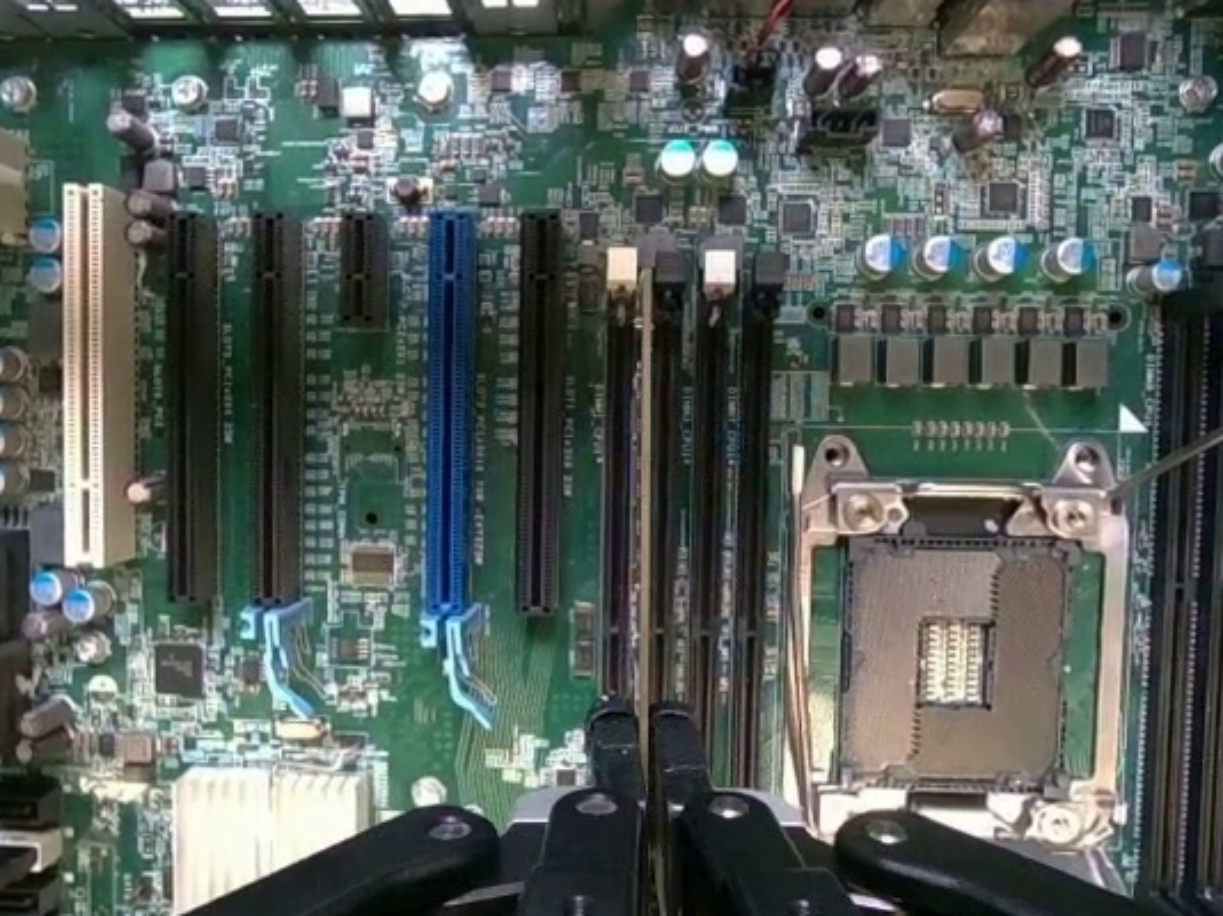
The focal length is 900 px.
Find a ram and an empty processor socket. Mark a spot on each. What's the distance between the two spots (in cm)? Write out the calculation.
Ram: pixel (649, 500), depth ≈ 20.3 cm
Empty processor socket: pixel (953, 662), depth ≈ 20.5 cm
Difference across the image ≈ 7.9 cm
Depth difference = 20.5 - 20.3 = 0.2 cm
Total distance = √(difference across the image² + depth difference²) = √(7.9² + 0.2²) = 7.9 cm
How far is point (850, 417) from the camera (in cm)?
20.6
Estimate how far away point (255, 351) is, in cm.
20.8
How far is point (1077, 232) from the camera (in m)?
0.201
